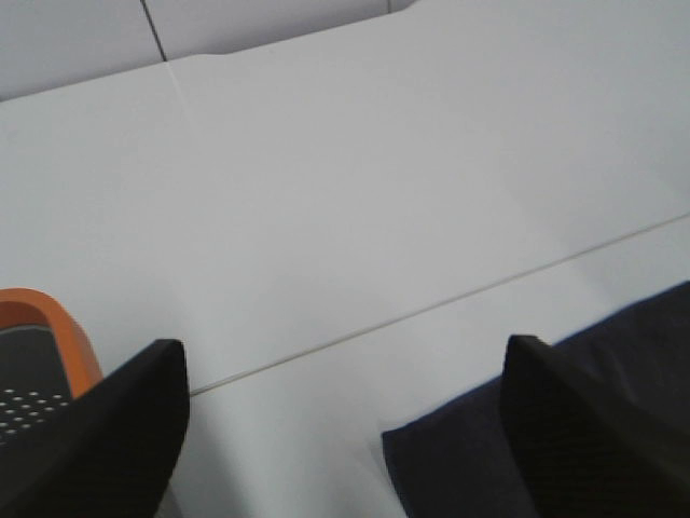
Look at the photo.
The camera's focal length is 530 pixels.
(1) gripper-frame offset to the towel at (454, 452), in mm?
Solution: right 90 mm, down 232 mm, forward 226 mm
